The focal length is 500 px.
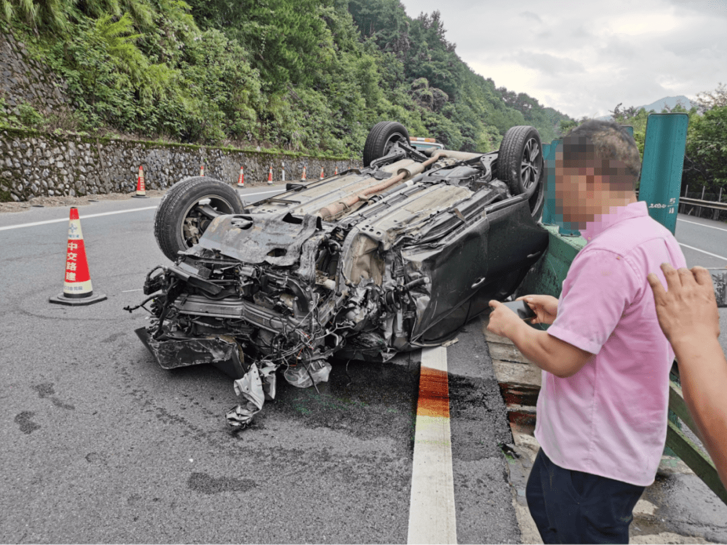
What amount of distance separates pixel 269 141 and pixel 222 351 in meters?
21.9

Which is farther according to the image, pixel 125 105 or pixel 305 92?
pixel 305 92

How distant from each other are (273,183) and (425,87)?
4808 cm

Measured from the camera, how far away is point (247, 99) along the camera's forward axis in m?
21.6

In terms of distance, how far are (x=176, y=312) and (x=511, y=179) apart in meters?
3.48

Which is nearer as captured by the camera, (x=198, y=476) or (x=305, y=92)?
(x=198, y=476)

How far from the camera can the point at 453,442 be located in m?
2.94

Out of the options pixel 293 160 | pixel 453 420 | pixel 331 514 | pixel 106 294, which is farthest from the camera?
pixel 293 160

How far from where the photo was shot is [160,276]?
3.83 m

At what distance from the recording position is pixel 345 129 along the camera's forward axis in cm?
3472

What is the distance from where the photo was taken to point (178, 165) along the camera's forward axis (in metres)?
15.6

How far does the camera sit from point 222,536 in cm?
209

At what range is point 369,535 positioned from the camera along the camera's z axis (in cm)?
215

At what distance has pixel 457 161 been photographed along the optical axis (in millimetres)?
5737

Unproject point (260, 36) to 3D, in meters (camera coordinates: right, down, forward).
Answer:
(-5.28, -12.07, 25.42)

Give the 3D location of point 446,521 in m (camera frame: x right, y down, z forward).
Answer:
(0.37, 1.13, 2.24)

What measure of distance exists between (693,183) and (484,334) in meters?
26.4

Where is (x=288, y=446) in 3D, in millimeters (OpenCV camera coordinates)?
(-425, 986, 2821)

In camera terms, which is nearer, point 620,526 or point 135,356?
point 620,526

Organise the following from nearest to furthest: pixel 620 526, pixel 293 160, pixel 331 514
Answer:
pixel 620 526
pixel 331 514
pixel 293 160

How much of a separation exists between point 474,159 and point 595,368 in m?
4.65

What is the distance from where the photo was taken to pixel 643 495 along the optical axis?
2.50 metres

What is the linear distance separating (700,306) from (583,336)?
0.27 metres
